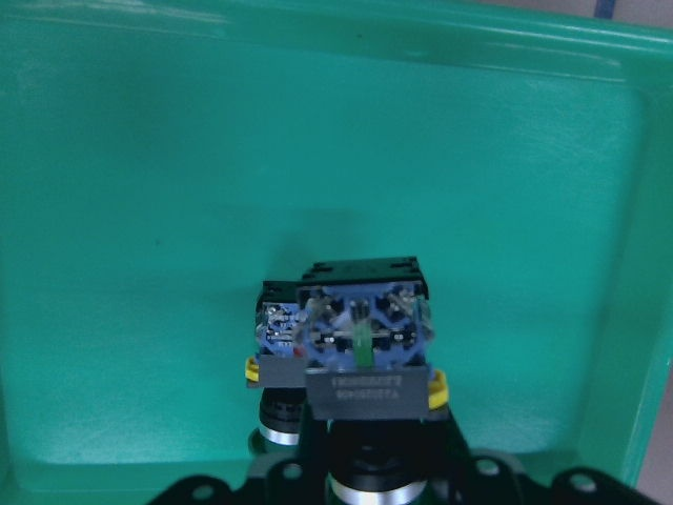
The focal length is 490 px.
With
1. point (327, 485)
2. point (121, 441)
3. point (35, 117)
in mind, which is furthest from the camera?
point (121, 441)

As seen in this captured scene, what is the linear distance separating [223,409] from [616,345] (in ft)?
0.672

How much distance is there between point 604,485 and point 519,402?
6.70 inches

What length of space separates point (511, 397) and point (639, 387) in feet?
0.206

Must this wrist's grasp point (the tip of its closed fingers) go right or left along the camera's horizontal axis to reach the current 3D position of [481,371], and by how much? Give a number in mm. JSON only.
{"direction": "right", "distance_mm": 62}

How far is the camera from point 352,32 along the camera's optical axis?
0.182m

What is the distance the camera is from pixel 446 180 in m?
0.220

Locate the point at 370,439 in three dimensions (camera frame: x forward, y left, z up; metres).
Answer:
(0.133, -0.008, -0.052)

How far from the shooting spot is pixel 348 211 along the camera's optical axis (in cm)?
21.8

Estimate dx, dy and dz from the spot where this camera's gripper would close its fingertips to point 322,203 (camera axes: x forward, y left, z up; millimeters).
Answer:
(56, 20, 80)

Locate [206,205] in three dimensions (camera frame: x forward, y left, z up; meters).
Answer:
(0.208, 0.058, 0.019)

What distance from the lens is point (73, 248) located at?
206 millimetres

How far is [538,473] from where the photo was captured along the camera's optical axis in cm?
27.6

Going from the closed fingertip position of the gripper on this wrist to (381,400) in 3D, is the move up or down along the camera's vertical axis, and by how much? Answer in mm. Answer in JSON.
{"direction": "up", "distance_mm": 20}

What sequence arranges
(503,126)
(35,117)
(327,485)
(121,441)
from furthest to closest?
(121,441)
(503,126)
(35,117)
(327,485)

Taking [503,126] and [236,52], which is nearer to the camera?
[236,52]

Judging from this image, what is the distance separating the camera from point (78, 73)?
0.186 metres

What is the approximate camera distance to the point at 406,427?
13.6cm

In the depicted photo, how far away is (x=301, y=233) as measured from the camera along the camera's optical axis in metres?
0.218

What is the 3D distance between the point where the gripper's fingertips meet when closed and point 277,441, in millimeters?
72

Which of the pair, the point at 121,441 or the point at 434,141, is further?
the point at 121,441

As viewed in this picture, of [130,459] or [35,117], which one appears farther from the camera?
[130,459]

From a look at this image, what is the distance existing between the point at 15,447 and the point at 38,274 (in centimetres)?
9.0

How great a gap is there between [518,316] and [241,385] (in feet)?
0.470

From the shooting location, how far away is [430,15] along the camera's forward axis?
0.581 feet

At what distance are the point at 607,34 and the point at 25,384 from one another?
29.1cm

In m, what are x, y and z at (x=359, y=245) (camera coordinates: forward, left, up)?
(0.224, -0.008, 0.002)
